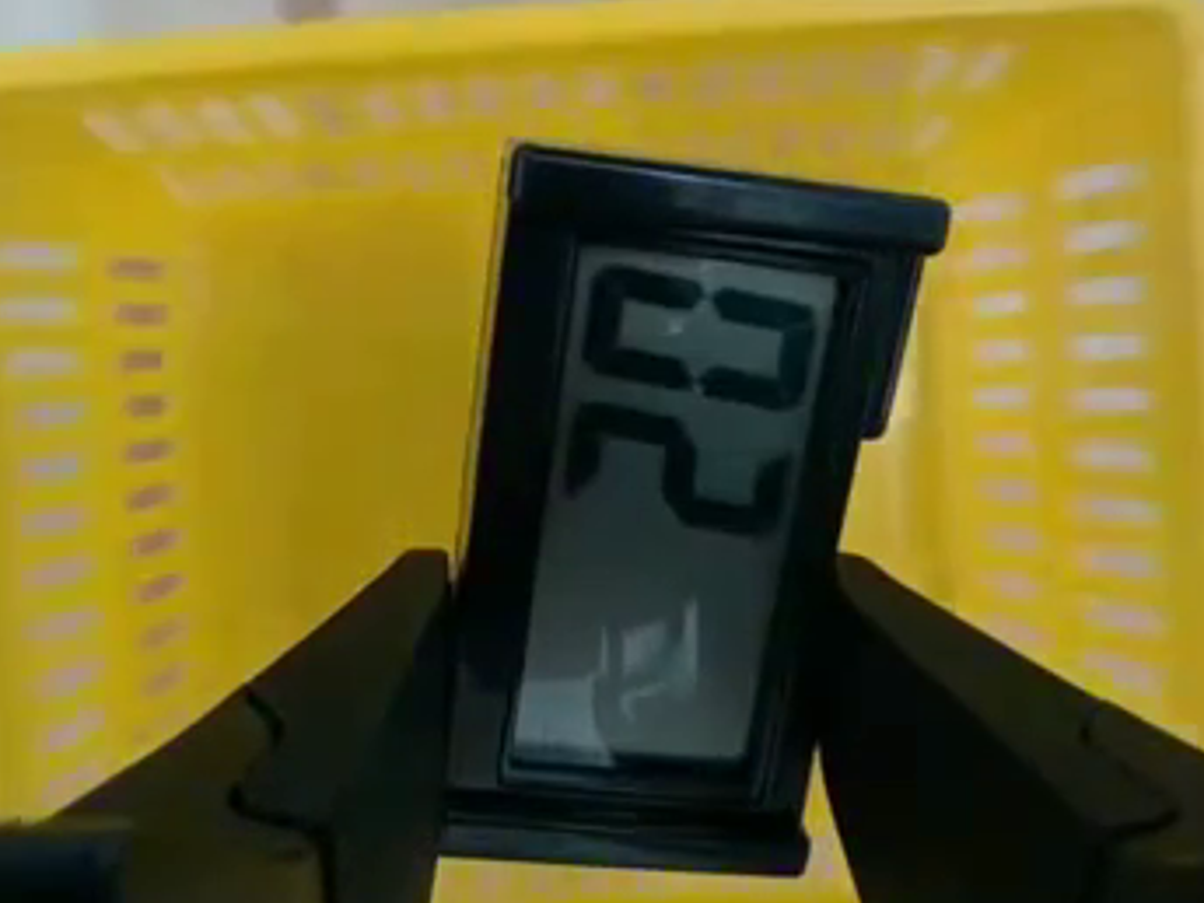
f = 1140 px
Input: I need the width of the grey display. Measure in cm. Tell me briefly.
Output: Around 2.0 centimetres across.
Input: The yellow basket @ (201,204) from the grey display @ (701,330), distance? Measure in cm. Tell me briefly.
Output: 10.9 centimetres or so.
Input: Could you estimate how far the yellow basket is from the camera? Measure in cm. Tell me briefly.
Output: 17.3 centimetres or so.
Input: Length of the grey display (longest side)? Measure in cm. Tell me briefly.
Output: Probably 4.2 centimetres.
